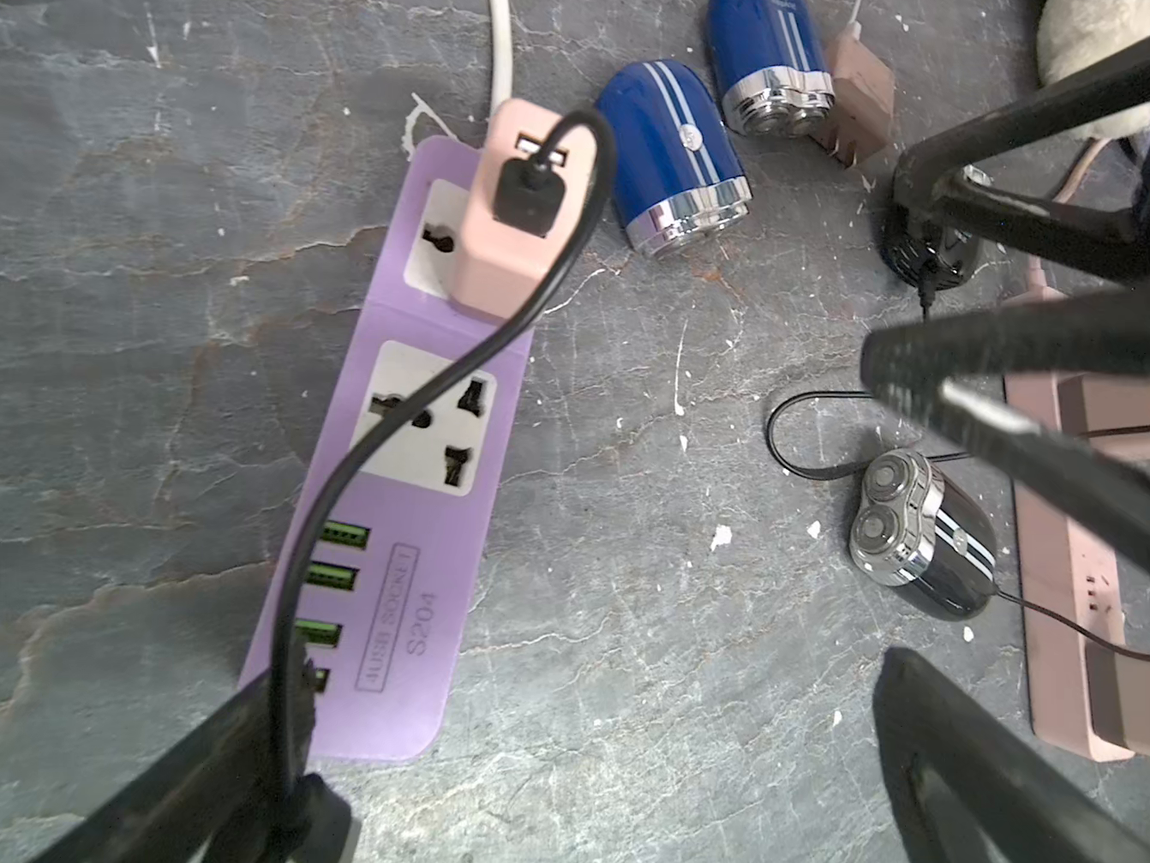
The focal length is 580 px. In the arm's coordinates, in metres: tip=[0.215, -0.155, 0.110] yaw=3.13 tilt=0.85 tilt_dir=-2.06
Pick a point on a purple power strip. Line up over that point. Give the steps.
Purple power strip: at (397, 498)
Spot straight below the gripper: (476, 630)
Error right in the picture: about -0.023 m
Error up in the picture: about 0.033 m
Picture right, in the arm's axes = (cos(yaw), sin(yaw)) = (cos(3.13), sin(3.13)) = (-1.000, 0.012)
Picture up, in the arm's axes = (-sin(yaw), cos(yaw)) = (-0.012, -1.000)
Move = error right * picture right + error up * picture up = -0.023 * (-1.000, 0.012) + 0.033 * (-0.012, -1.000) = (0.023, -0.033) m
New position = tip + move = (0.215, -0.155) + (0.023, -0.033) = (0.238, -0.188) m
Distance to move = sqrt(0.023^2 + (-0.033)^2) = 0.040 m
Lined up before the move (within 0.02 m)? 0.040 >= 0.02, so no
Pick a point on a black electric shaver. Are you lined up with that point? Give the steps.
Black electric shaver: at (919, 536)
Spot straight below the gripper: (476, 630)
Error right in the picture: about 0.184 m
Error up in the picture: about 0.022 m
Picture right, in the arm's axes = (cos(yaw), sin(yaw)) = (cos(3.13), sin(3.13)) = (-1.000, 0.012)
Picture up, in the arm's axes = (-sin(yaw), cos(yaw)) = (-0.012, -1.000)
Move = error right * picture right + error up * picture up = 0.184 * (-1.000, 0.012) + 0.022 * (-0.012, -1.000) = (-0.184, -0.020) m
New position = tip + move = (0.215, -0.155) + (-0.184, -0.020) = (0.031, -0.175) m
Distance to move = sqrt((-0.184)^2 + (-0.020)^2) = 0.185 m
Lined up (within 0.02 m)? 0.185 >= 0.02, so no
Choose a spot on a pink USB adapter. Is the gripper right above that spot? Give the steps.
Pink USB adapter: at (500, 231)
Spot straight below the gripper: (476, 630)
Error right in the picture: about -0.012 m, after correcting for the viewing angle (in raw pixels, the point is right of the landing spot)
Error up in the picture: about 0.087 m
Picture right, in the arm's axes = (cos(yaw), sin(yaw)) = (cos(3.13), sin(3.13)) = (-1.000, 0.012)
Picture up, in the arm's axes = (-sin(yaw), cos(yaw)) = (-0.012, -1.000)
Move = error right * picture right + error up * picture up = -0.012 * (-1.000, 0.012) + 0.087 * (-0.012, -1.000) = (0.011, -0.087) m
New position = tip + move = (0.215, -0.155) + (0.011, -0.087) = (0.226, -0.242) m
Distance to move = sqrt(0.011^2 + (-0.087)^2) = 0.088 m
Lined up (within 0.02 m)? 0.088 >= 0.02, so no
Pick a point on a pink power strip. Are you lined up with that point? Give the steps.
Pink power strip: at (1067, 571)
Spot straight below the gripper: (476, 630)
Error right in the picture: about 0.309 m
Error up in the picture: about 0.006 m
Picture right, in the arm's axes = (cos(yaw), sin(yaw)) = (cos(3.13), sin(3.13)) = (-1.000, 0.012)
Picture up, in the arm's axes = (-sin(yaw), cos(yaw)) = (-0.012, -1.000)
Move = error right * picture right + error up * picture up = 0.309 * (-1.000, 0.012) + 0.006 * (-0.012, -1.000) = (-0.309, -0.002) m
New position = tip + move = (0.215, -0.155) + (-0.309, -0.002) = (-0.094, -0.157) m
Distance to move = sqrt((-0.309)^2 + (-0.002)^2) = 0.309 m
Lined up (within 0.02 m)? 0.309 >= 0.02, so no
